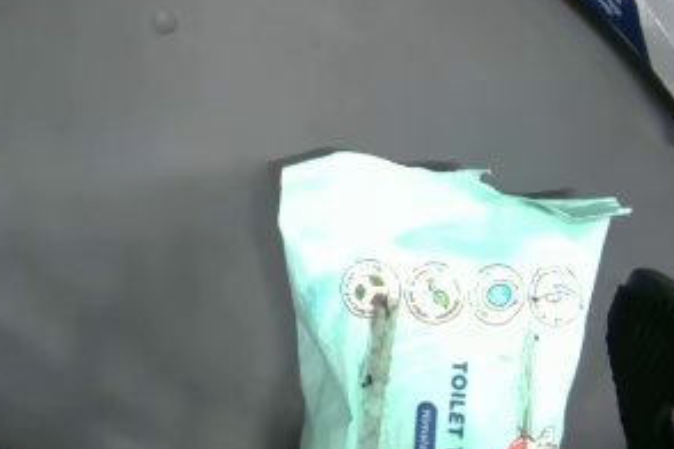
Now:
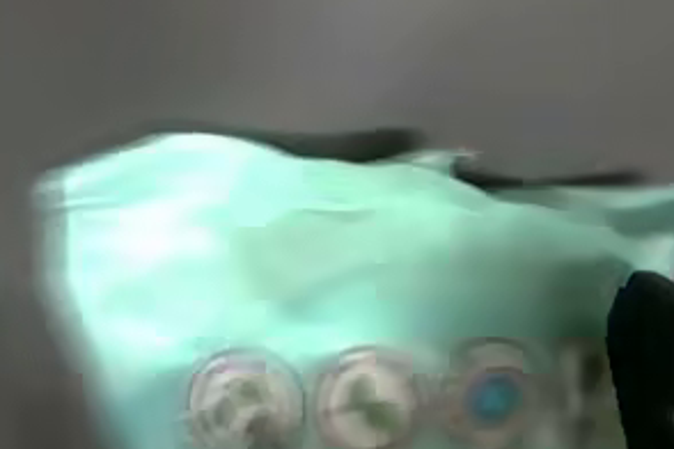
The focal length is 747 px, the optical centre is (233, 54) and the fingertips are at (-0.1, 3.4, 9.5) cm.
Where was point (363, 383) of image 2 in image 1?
[431, 281]
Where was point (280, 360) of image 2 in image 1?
[388, 266]
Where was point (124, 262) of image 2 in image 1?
[312, 214]
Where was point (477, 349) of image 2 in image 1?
[491, 269]
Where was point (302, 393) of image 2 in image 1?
[399, 283]
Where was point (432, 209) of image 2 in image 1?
[471, 197]
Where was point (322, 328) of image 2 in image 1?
[412, 252]
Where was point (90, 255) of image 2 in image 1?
[291, 210]
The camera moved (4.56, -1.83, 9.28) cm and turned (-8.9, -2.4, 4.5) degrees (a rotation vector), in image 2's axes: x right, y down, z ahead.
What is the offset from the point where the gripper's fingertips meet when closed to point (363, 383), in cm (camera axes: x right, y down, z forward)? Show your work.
In image 1: (431, 281)
Lens distortion: small
Corrected for the turn = (431, 281) rotated by (8.9, 2.4, -4.5) degrees = (470, 144)
Shift in y = 144 - 383 = -239 px
Pixels from centre = 144 - 54 = 90 px
Depth = (focal length * move down - pixels from centre * move ahead) / shift = (747 * (-1.83) - 90 * 9.28) / (-239) = (-1367.01 - 835.2) / (-239) = -2202.21 / (-239) = 9.2 cm
Right of the camera = (x - centre x) * depth / focal length = (363 - 233) * 9.2 / 747 = 1.6 cm
Down from the camera = (y - centre y) * depth / focal length = (383 - 54) * 9.2 / 747 = 4.1 cm
Offset = (right, down, depth) - fingertips = (1.6, 4.1, 9.2) - (-0.1, 3.4, 9.5) = (1.7, 0.7, -0.3) cm
Between the fingers? yes
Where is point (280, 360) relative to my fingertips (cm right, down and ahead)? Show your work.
In image 1: (388, 266)
Lens distortion: small
Corrected for the turn = (388, 266) rotated by (8.9, 2.4, -4.5) degrees = (427, 133)
Shift in y = 133 - 360 = -227 px
Pixels from centre = 133 - 54 = 79 px
Depth = (focal length * move down - pixels from centre * move ahead) / shift = (747 * (-1.83) - 79 * 9.28) / (-227) = (-1367.01 - 733.12) / (-227) = -2100.13 / (-227) = 9.3 cm
Right of the camera = (x - centre x) * depth / focal length = (280 - 233) * 9.3 / 747 = 0.6 cm
Down from the camera = (y - centre y) * depth / focal length = (360 - 54) * 9.3 / 747 = 3.8 cm
Offset = (right, down, depth) - fingertips = (0.6, 3.8, 9.3) - (-0.1, 3.4, 9.5) = (0.7, 0.4, -0.2) cm
Between the fingers? yes
